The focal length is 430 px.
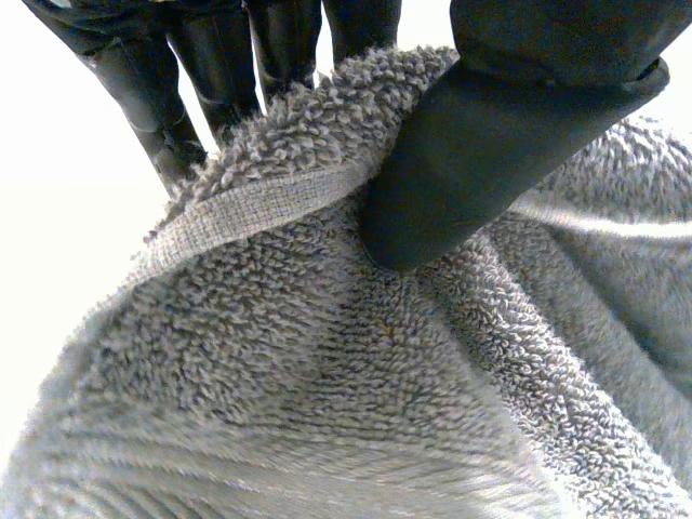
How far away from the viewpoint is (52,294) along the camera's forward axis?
568 millimetres

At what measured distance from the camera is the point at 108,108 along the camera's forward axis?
1.886ft

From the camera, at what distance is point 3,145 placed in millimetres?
536

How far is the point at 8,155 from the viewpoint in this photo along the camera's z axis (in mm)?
539

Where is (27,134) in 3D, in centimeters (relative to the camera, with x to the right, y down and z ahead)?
(-41.3, -16.6, 54.4)

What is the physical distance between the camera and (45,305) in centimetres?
56.7

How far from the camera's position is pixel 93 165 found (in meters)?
0.572

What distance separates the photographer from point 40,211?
0.556 metres

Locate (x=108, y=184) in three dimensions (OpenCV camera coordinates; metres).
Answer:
(-0.328, -0.109, 0.581)

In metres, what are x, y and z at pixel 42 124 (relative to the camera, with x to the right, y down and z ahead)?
(-0.397, -0.181, 0.549)

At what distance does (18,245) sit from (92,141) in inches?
6.60

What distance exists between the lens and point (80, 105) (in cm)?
56.2

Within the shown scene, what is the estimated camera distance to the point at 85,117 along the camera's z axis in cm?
56.5
